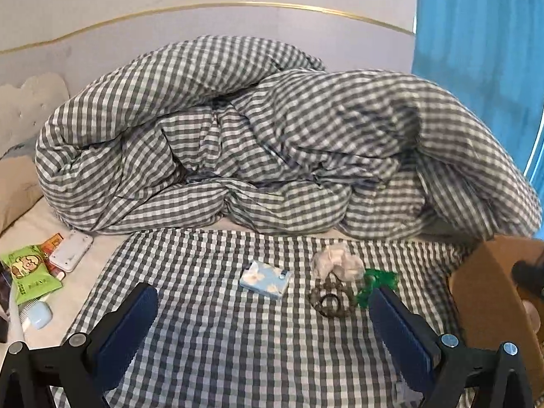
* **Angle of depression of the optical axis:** 33 degrees
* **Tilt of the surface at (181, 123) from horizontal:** 77 degrees
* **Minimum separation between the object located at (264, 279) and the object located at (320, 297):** 1.5 in
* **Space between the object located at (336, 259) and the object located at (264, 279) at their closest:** 1.8 in
